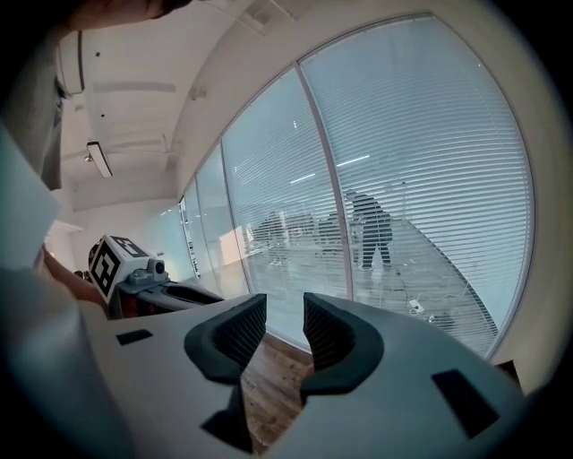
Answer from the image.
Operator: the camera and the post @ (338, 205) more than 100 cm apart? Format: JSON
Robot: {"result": false}
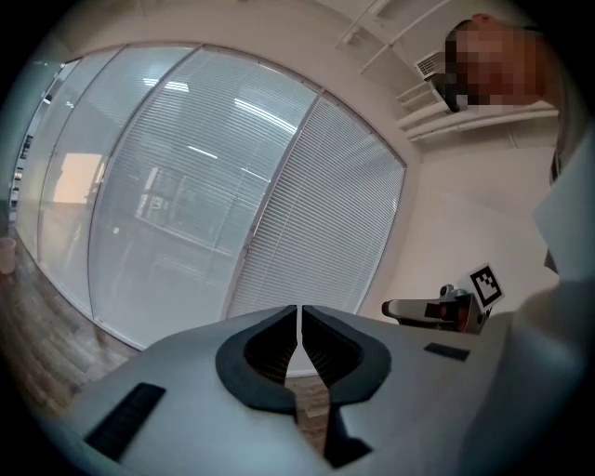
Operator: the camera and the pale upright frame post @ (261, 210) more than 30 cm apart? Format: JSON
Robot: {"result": true}
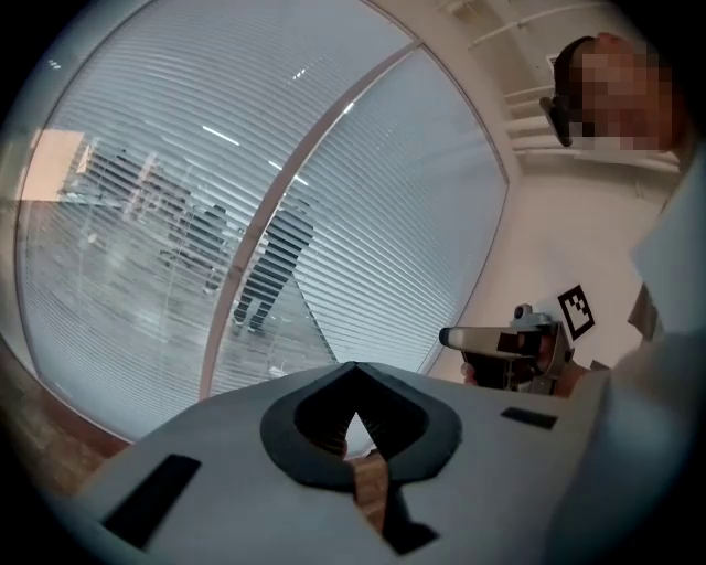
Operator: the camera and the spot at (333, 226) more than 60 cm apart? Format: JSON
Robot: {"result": false}
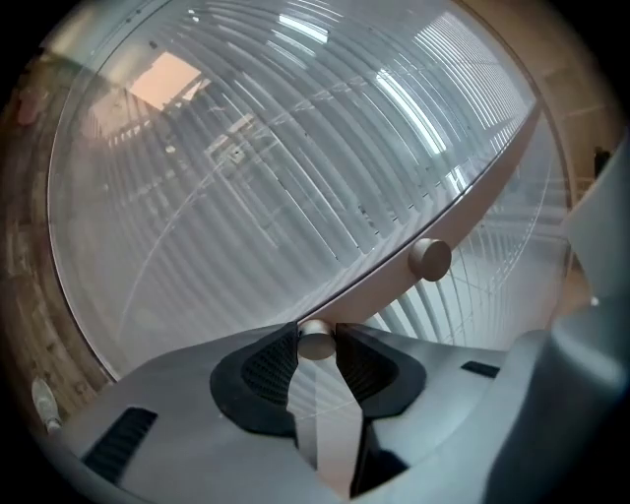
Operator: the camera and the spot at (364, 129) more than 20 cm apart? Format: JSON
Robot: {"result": true}
